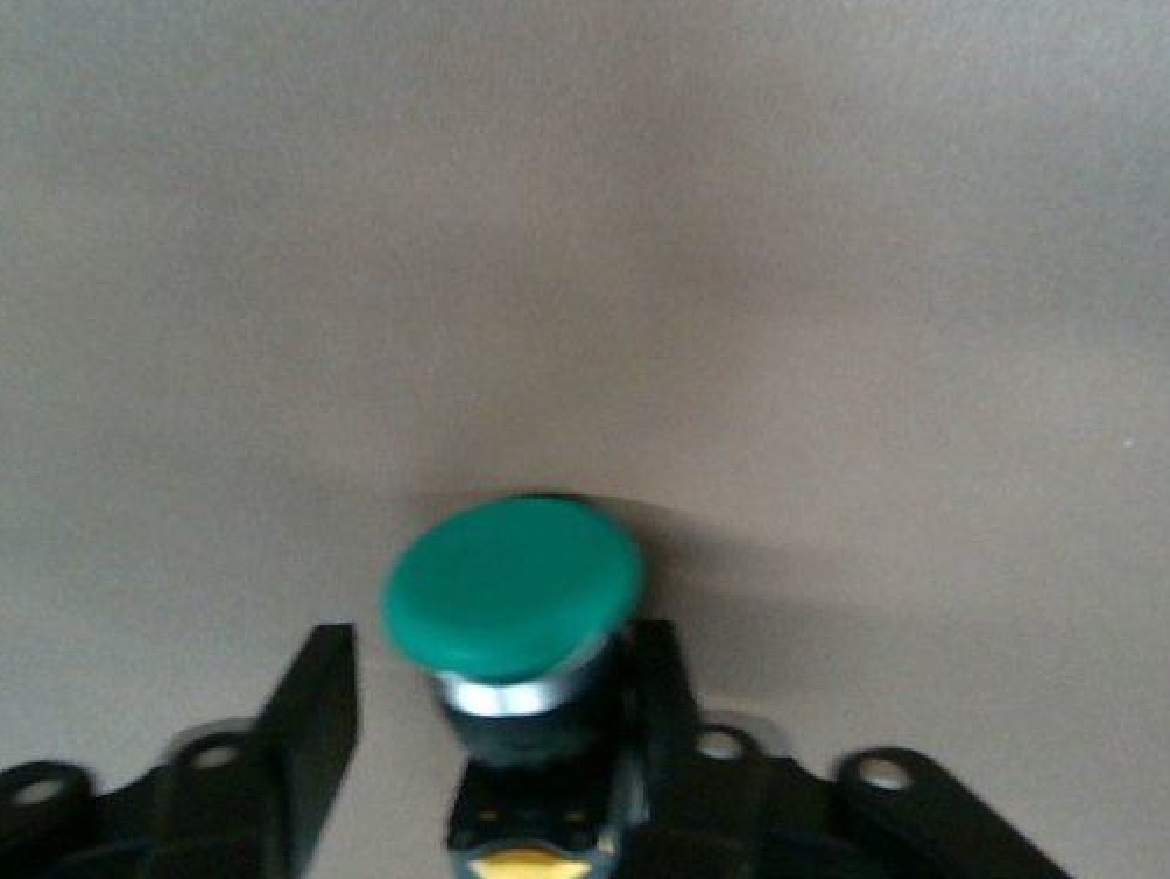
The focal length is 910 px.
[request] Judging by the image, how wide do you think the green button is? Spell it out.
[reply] Four centimetres
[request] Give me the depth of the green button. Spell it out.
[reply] Thirteen centimetres
